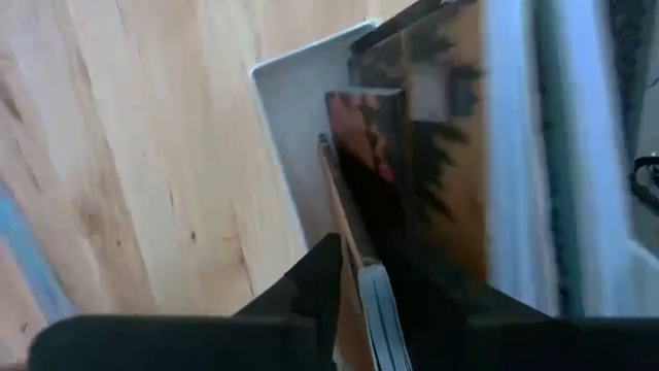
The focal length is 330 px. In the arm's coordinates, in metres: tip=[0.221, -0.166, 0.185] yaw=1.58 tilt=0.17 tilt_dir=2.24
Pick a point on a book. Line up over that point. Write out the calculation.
Book: pixel (354, 232)
Where the gripper would land: (363, 244)
Gap right in the picture ≈ -0.002 m
Gap up in the picture ≈ 0.003 m
Picture right, in the arm's axes = (cos(yaw), sin(yaw)) = (cos(1.58), sin(1.58)) = (-0.009, 1.000)
Picture up, in the arm's axes = (-sin(yaw), cos(yaw)) = (-1.000, -0.009)
Move = gap right · picture right + gap up · picture up = -0.002 · (-0.009, 1.000) + 0.003 · (-1.000, -0.009) = (-0.003, -0.002) m
Goal = tip + move = (0.221, -0.166) + (-0.003, -0.002) = (0.218, -0.168) m
Length of the move = √((-0.003)² + (-0.002)²) = 0.004 m
Already lined up (within 0.02 m)? 0.004 < 0.02, so yes
